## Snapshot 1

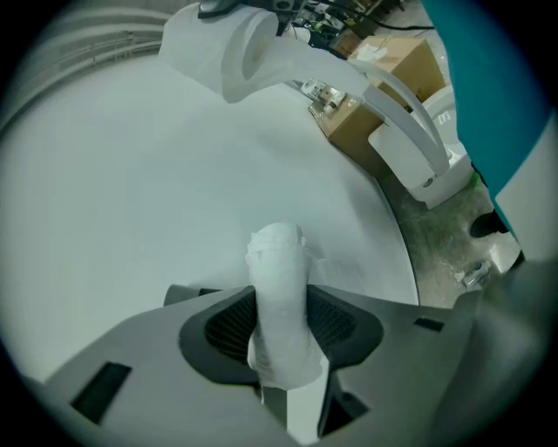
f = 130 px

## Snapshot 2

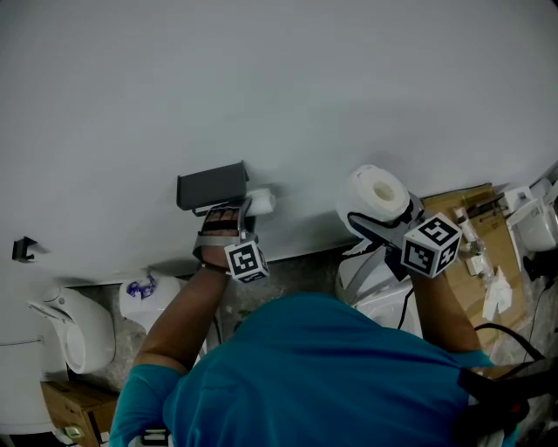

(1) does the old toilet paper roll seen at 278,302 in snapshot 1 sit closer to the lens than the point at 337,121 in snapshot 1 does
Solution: yes
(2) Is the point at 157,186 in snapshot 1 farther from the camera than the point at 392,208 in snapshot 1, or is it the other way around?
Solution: the point at 392,208 in snapshot 1
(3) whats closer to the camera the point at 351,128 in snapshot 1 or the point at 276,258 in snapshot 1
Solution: the point at 276,258 in snapshot 1
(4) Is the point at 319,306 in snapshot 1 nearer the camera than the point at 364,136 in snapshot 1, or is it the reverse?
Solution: the point at 319,306 in snapshot 1
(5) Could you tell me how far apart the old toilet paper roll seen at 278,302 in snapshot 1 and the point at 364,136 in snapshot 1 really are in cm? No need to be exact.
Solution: roughly 98 cm
